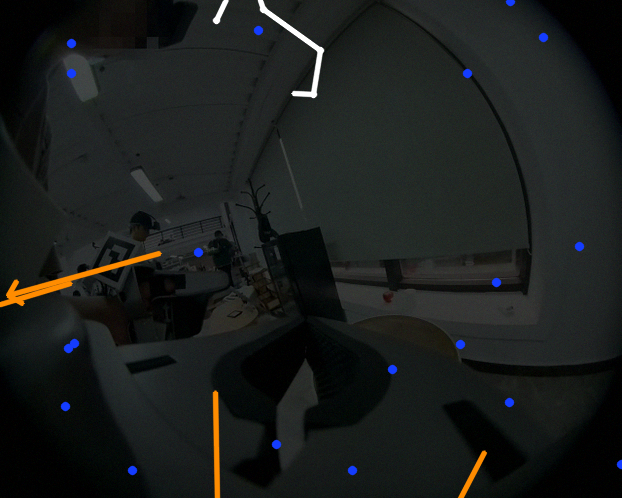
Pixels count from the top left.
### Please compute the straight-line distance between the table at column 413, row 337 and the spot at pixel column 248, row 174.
Just about 3.64 meters.

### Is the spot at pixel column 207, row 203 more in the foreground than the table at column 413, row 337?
no

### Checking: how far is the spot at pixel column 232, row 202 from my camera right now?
It's roughly 3.98 meters from the lens.

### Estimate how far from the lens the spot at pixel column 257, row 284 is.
2.47 meters or so.

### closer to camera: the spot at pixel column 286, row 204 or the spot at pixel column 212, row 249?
I'd say the spot at pixel column 286, row 204.

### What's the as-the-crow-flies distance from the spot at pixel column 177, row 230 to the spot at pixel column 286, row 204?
Straight line: 6.51 meters.

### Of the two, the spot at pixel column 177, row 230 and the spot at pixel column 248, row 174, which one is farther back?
Probably the spot at pixel column 177, row 230.

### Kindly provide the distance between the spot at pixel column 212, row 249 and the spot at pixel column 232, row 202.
About 1.59 meters.

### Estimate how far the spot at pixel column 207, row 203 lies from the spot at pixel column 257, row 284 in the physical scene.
It's about 2.87 meters.

